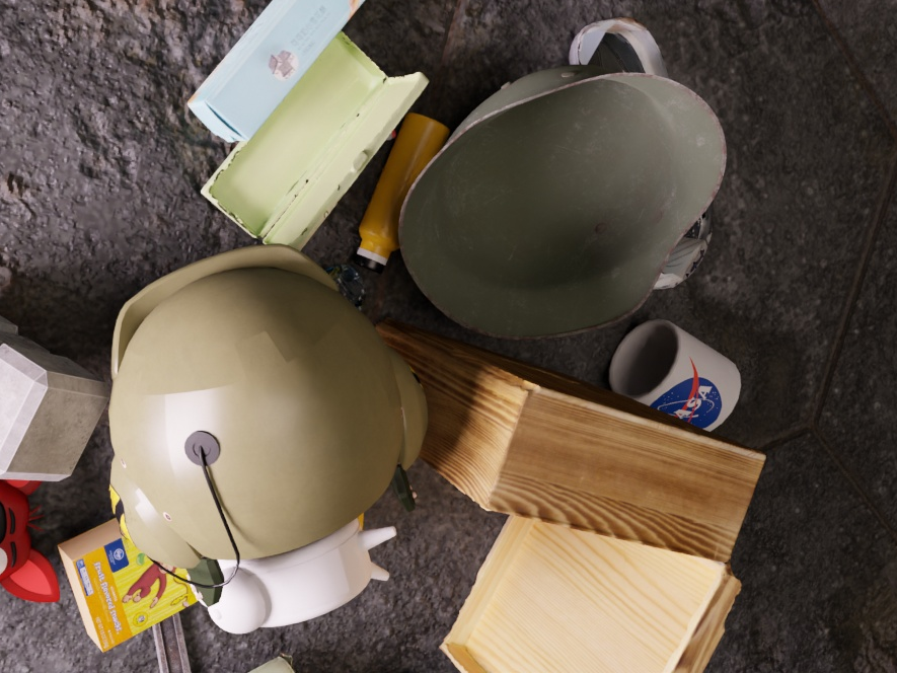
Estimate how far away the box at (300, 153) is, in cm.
77.9
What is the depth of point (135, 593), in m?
0.792
